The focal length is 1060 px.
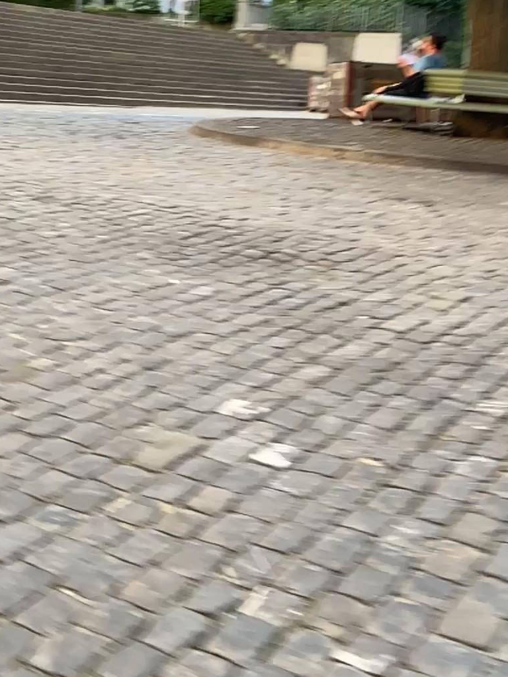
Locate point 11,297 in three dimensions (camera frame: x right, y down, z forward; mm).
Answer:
(-981, -167, 4314)

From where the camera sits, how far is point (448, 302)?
4.75 m

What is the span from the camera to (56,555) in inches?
95.7

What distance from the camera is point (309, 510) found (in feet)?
9.01

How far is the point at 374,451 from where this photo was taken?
314 cm

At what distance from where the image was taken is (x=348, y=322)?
14.3 ft

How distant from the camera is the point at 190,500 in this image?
2746 mm

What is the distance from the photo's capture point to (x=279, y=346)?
3993 mm

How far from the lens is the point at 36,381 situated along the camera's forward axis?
345 centimetres

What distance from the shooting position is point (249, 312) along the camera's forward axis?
4378mm
